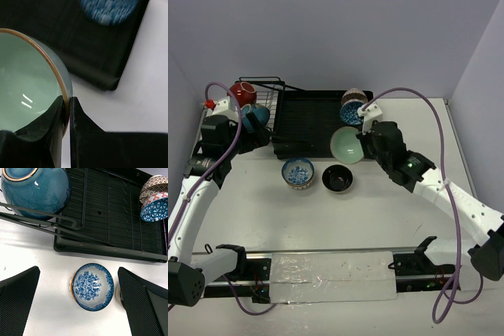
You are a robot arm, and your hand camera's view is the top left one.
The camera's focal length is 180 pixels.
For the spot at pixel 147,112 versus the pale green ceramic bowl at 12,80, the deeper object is the spot at pixel 147,112.
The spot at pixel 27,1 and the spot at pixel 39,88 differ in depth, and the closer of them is the spot at pixel 39,88.
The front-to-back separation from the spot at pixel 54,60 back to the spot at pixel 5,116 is 0.050 meters.
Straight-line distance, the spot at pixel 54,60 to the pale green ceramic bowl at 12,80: 0.075 meters.
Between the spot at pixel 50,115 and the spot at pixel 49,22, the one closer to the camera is the spot at pixel 50,115.
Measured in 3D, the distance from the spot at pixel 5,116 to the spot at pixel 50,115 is 0.115 meters.
